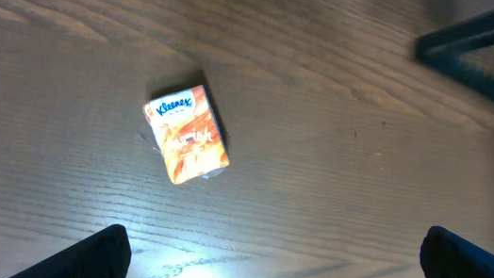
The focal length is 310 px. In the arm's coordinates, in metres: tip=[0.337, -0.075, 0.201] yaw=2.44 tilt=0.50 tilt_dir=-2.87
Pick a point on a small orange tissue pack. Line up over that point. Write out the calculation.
Small orange tissue pack: pixel (179, 114)
Where the gripper would land: (213, 164)
Offset right in the image ≈ -0.027 m
Offset up in the image ≈ 0.043 m
Image right, in the arm's axes = (cos(yaw), sin(yaw)) = (cos(2.44), sin(2.44)) = (-0.764, 0.645)
Image up, in the arm's axes = (-sin(yaw), cos(yaw)) = (-0.645, -0.764)
Move = offset right · image right + offset up · image up = -0.027 · (-0.764, 0.645) + 0.043 · (-0.645, -0.764) = (-0.007, -0.050) m
New position = tip + move = (0.337, -0.075) + (-0.007, -0.050) = (0.330, -0.125) m
Length of the move = √((-0.007)² + (-0.050)²) = 0.050 m
Lined up already (within 0.02 m)? 0.050 ≥ 0.02, so no
